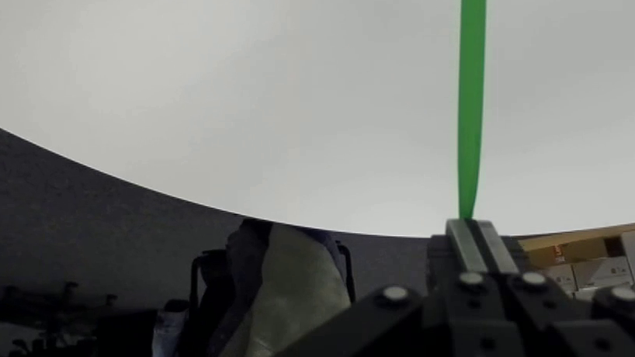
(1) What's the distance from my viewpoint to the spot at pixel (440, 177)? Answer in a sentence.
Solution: The range from the camera to the spot at pixel (440, 177) is 0.571m.
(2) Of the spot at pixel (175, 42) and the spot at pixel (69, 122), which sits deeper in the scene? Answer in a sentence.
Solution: When the spot at pixel (175, 42) and the spot at pixel (69, 122) are compared by camera distance, the farther is the spot at pixel (69, 122).
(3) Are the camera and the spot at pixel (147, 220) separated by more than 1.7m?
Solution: Yes.
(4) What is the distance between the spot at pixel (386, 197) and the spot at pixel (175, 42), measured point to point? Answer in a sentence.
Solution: The distance of the spot at pixel (386, 197) from the spot at pixel (175, 42) is about 0.312m.
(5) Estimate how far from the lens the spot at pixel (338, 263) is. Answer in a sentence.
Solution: Measured from the camera, the spot at pixel (338, 263) is 1.475m away.
